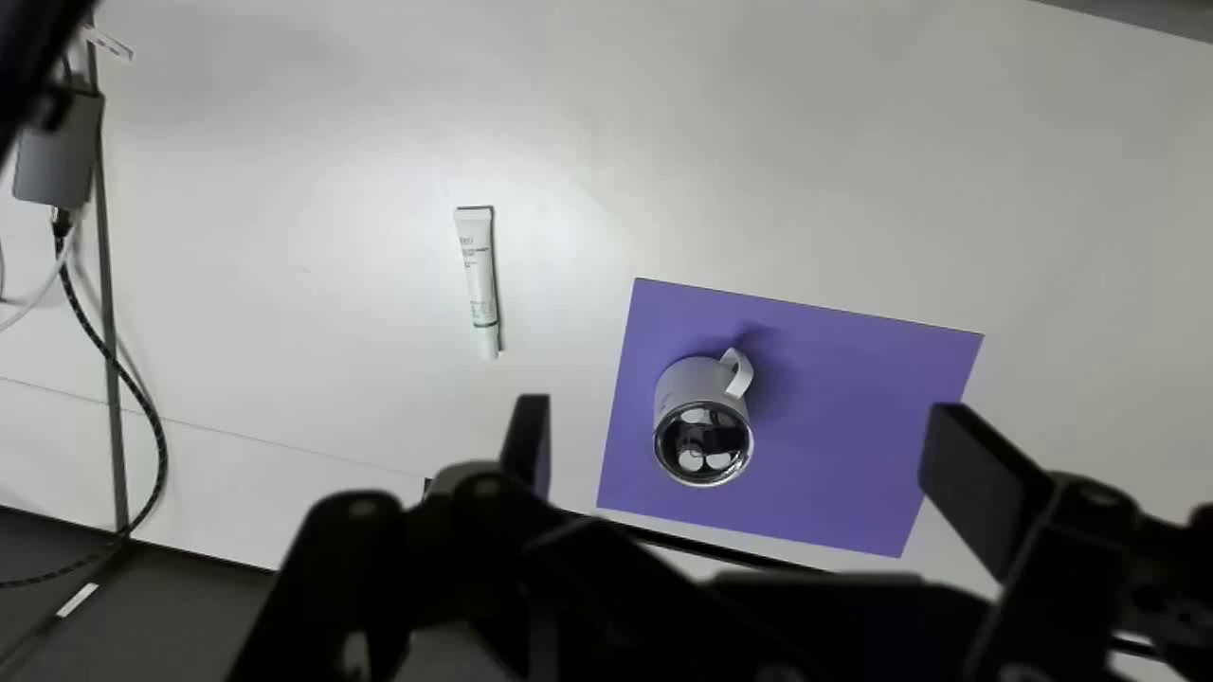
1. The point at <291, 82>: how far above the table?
0.0 cm
